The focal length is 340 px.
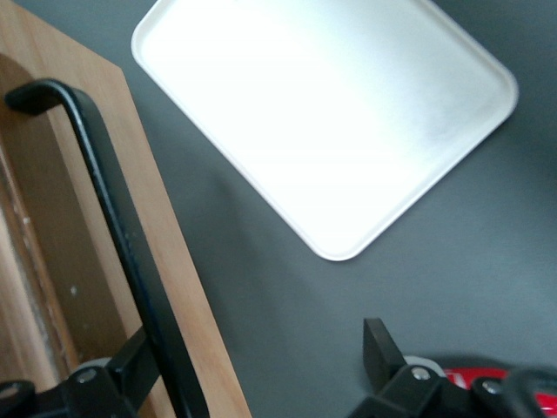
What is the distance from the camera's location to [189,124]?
16.47 inches

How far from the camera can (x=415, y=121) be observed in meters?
0.365

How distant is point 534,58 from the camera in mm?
340

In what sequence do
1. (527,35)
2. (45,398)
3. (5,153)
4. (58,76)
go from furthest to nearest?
(527,35) → (58,76) → (5,153) → (45,398)

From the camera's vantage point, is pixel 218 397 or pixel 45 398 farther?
pixel 218 397

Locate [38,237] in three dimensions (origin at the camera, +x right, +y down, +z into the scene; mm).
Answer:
(-98, 11, 133)

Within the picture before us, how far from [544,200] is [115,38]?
53.8 cm

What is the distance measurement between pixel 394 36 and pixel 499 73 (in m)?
0.115

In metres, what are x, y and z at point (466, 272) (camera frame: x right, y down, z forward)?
(0.202, 0.069, 0.364)

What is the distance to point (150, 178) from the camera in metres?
0.212

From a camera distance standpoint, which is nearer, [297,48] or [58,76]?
[58,76]

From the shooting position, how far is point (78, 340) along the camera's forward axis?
0.443 feet

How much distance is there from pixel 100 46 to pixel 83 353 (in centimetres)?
43.2

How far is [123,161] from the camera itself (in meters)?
0.189

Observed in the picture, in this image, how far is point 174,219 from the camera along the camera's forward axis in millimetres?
222

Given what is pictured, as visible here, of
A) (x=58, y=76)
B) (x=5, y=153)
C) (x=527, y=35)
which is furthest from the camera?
(x=527, y=35)

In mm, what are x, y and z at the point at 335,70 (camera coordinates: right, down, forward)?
(60, -158, 378)

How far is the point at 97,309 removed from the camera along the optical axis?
0.491 ft

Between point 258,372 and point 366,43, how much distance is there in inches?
16.25

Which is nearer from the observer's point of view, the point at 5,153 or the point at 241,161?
the point at 5,153

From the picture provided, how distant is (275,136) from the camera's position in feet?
1.297

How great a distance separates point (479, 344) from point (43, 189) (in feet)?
1.374

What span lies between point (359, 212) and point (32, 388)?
0.332 m
